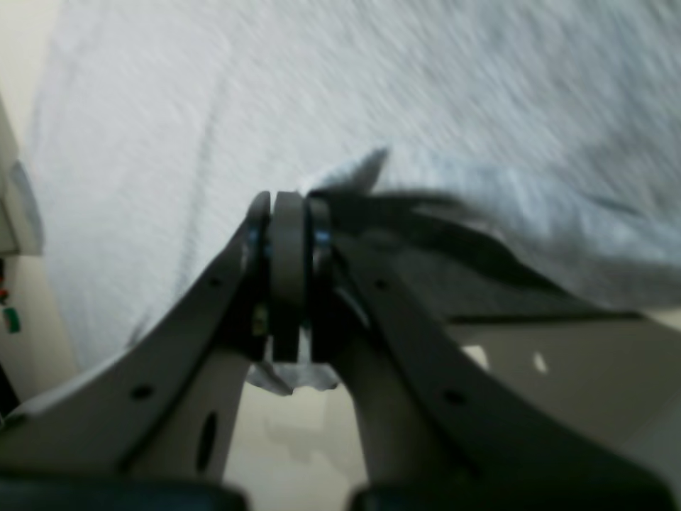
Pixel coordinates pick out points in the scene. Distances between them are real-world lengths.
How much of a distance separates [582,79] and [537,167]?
3.2 cm

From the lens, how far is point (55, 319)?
1.736 feet

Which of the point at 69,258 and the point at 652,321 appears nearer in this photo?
the point at 652,321

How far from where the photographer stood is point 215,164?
26.0 cm

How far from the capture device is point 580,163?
0.149 m

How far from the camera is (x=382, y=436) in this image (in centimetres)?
7.2

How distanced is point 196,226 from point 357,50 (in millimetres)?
173

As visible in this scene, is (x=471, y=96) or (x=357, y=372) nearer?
(x=357, y=372)

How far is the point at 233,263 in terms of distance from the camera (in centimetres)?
8.6

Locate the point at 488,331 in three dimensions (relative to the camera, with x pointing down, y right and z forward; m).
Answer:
(0.031, 0.060, 0.167)

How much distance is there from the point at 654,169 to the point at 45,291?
26.92 inches

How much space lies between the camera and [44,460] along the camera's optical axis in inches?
1.66

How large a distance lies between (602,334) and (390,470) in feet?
0.410

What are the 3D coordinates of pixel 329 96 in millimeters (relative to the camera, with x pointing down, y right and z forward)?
(-81, -6, 199)

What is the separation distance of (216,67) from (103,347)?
1.204 ft

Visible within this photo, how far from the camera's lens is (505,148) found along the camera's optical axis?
161 mm

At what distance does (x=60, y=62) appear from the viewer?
37.5 cm

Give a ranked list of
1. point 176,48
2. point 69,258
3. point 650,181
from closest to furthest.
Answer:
point 650,181 < point 176,48 < point 69,258

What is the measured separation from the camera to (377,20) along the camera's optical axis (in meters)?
0.178

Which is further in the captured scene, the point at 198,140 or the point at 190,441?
the point at 198,140

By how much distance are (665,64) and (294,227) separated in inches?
5.18

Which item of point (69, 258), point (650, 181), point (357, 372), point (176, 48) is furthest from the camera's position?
point (69, 258)

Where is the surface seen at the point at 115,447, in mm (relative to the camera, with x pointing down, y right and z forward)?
(24, -28, 45)
